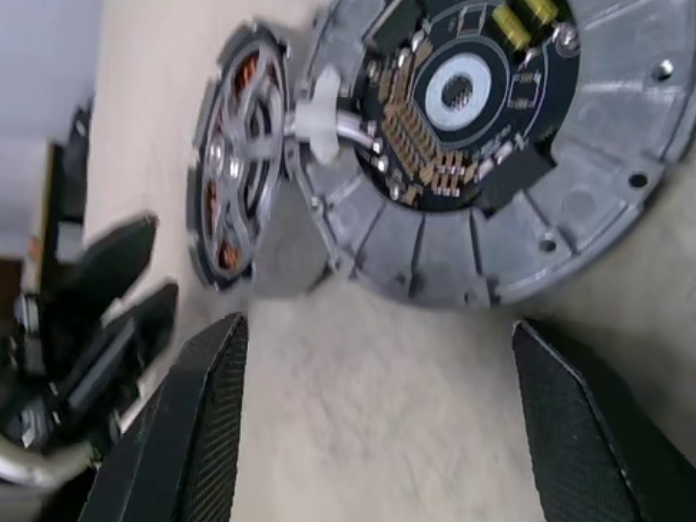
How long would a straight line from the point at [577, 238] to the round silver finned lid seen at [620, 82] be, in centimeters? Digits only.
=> 2.5
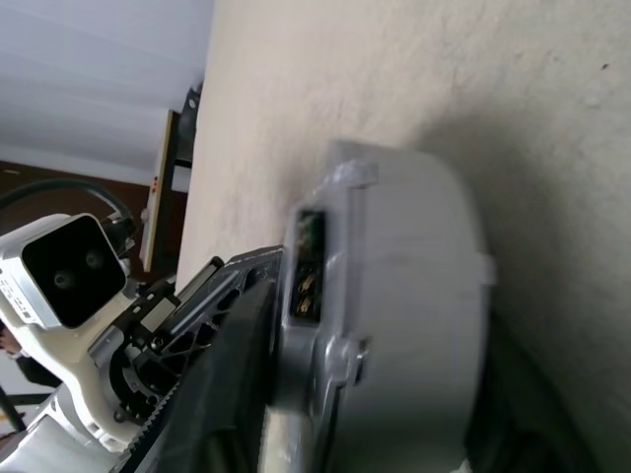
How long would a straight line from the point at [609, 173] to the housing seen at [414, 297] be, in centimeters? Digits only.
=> 4.2
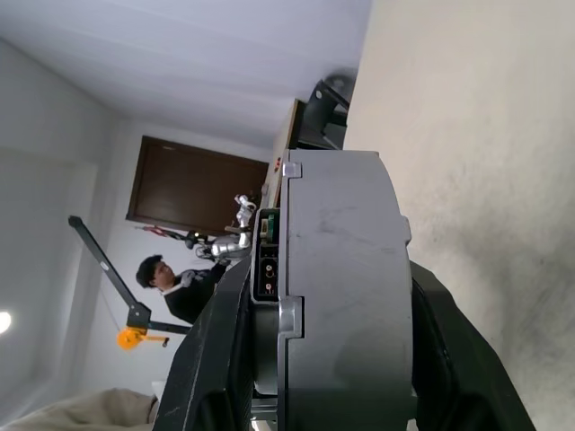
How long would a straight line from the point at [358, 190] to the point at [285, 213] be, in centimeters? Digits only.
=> 1.8
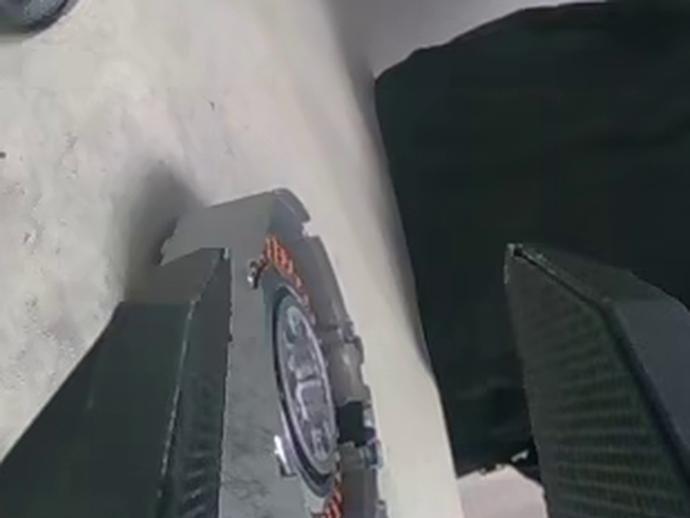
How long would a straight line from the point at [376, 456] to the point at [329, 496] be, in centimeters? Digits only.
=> 5.9
